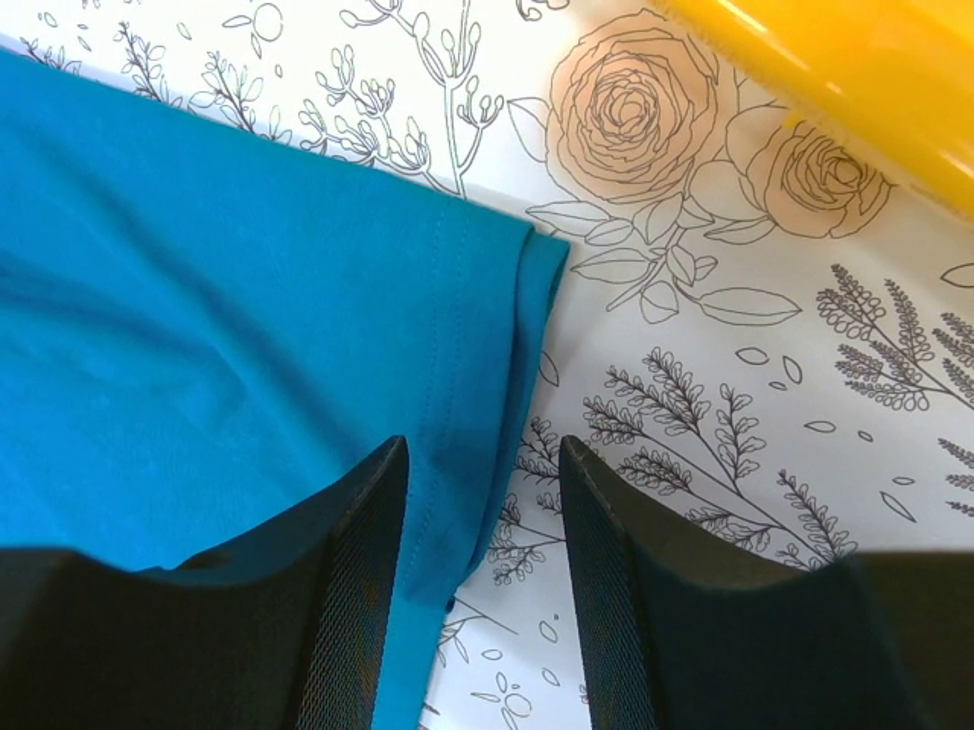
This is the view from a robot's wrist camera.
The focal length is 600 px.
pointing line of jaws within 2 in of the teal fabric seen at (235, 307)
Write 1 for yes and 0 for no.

0

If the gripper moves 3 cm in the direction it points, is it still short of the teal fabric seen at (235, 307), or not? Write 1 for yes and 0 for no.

1

